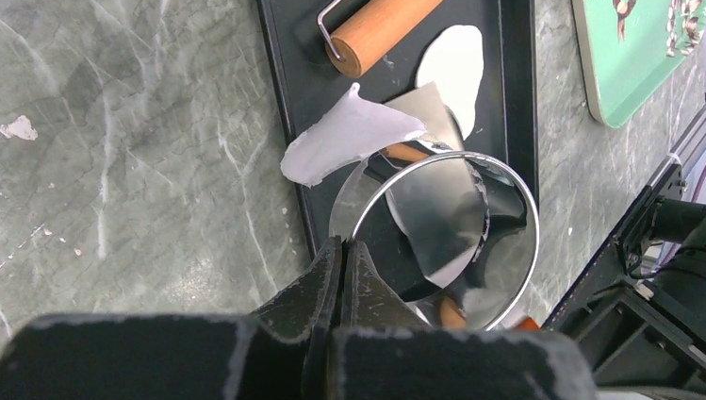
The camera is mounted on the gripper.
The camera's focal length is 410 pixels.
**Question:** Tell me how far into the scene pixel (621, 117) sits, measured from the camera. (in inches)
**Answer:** 18.4 inches

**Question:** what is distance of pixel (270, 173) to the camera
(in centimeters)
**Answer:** 25.5 centimeters

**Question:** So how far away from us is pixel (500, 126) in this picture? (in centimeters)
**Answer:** 36.6 centimeters

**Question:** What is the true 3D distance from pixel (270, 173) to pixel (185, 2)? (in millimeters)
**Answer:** 102 millimeters

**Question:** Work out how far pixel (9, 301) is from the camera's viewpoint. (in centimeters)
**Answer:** 19.4 centimeters

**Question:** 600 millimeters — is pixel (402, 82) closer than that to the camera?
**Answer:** Yes

